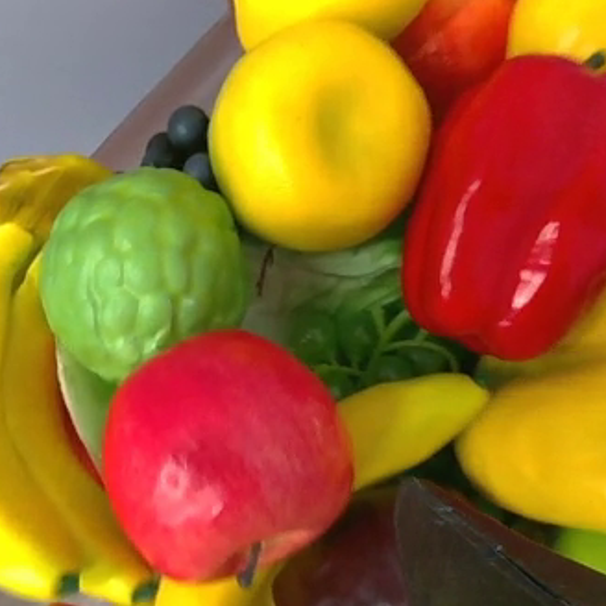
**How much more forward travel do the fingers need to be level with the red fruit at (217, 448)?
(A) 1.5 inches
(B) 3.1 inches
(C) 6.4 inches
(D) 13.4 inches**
A

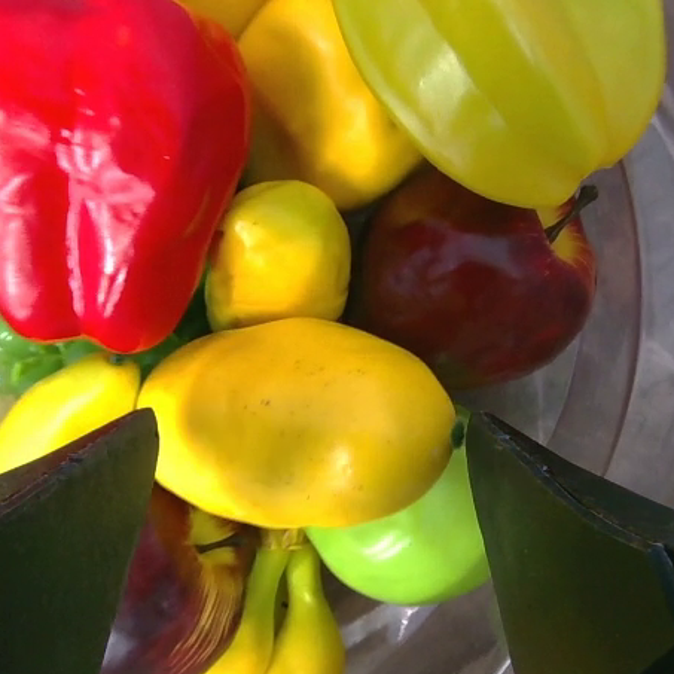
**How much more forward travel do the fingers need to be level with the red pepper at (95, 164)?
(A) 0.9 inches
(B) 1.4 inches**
B

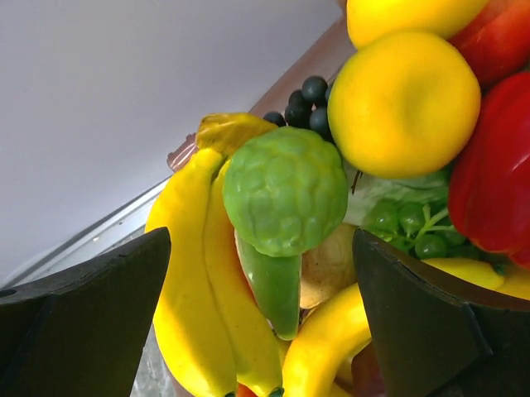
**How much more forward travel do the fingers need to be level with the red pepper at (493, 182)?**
0.7 inches

